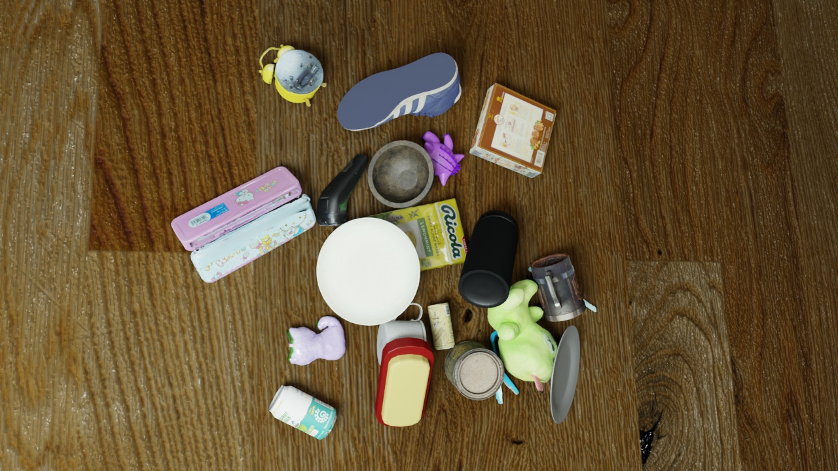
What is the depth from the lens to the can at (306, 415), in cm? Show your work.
Edges: (273, 397), (333, 426)
Real size across the view ≈ 10.8 cm
Apparent size = √((333 - 273)² + (426 - 397)²) = 67 px
Focal length ≈ 600 px
Distance = focal length × real size / apparent size = 600 × 10.8 / 67 = 96.7 cm
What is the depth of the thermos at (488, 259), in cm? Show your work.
Edges: (503, 211), (479, 307)
Real size across the view ≈ 17.7 cm
Apparent size = √((503 - 479)² + (307 - 211)²) = 99 px
Distance = focal length × real size / apparent size = 600 × 17.7 / 99 = 107.3 cm
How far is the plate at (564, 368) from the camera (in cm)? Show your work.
Edges: (574, 326), (556, 423)
Real size across the view ≈ 18.0 cm
Apparent size = √((574 - 556)² + (423 - 326)²) = 99 px
Distance = focal length × real size / apparent size = 600 × 18.0 / 99 = 109.1 cm
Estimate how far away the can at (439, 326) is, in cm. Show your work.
Edges: (437, 303), (445, 349)
Real size across the view ≈ 8.4 cm
Apparent size = √((445 - 437)² + (349 - 303)²) = 47 px
Distance = focal length × real size / apparent size = 600 × 8.4 / 47 = 107.2 cm
